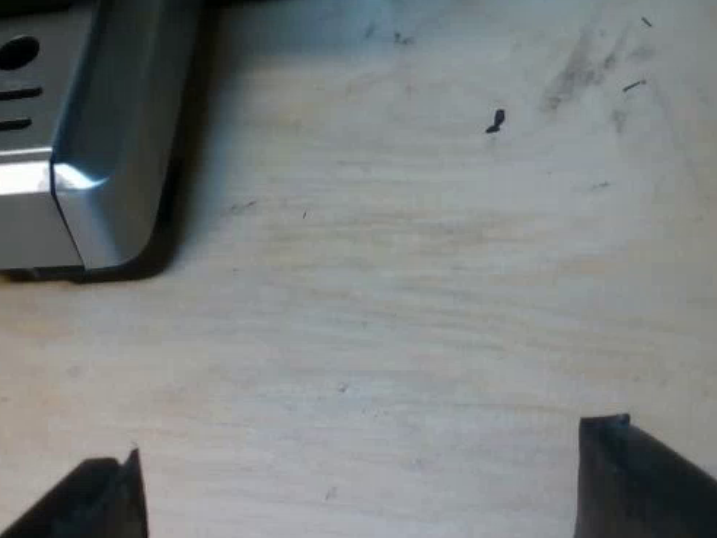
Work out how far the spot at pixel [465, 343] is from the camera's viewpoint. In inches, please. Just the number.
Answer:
12
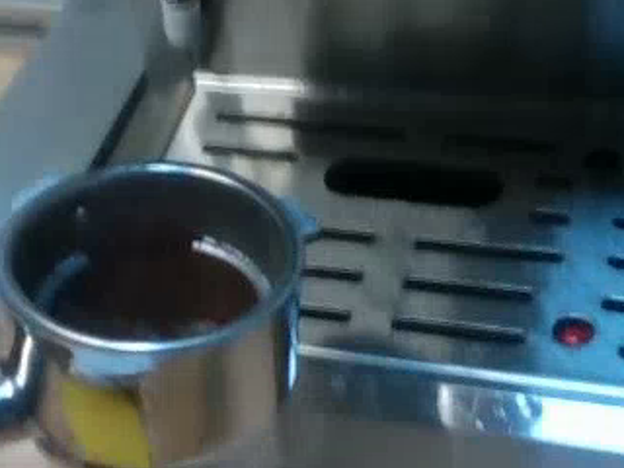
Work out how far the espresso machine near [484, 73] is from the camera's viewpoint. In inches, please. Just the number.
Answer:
16
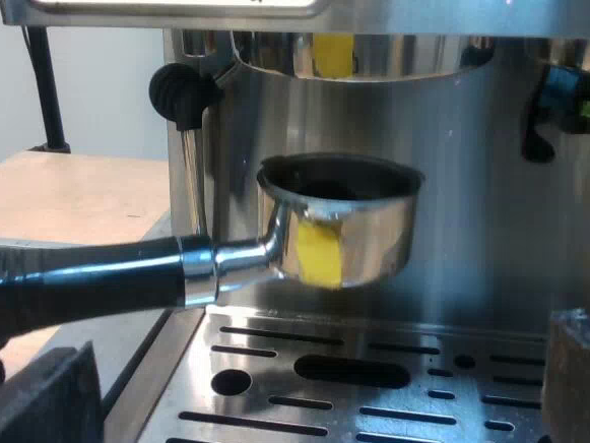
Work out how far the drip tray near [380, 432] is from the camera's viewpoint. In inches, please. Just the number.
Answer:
10
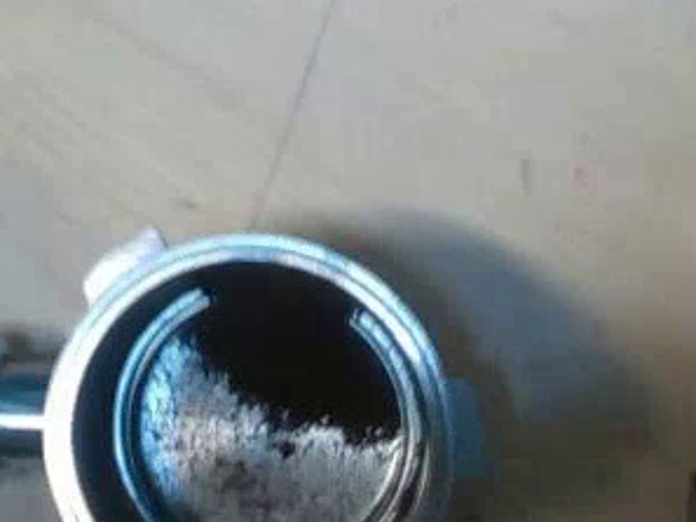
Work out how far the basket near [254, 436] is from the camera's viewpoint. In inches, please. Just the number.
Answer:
9
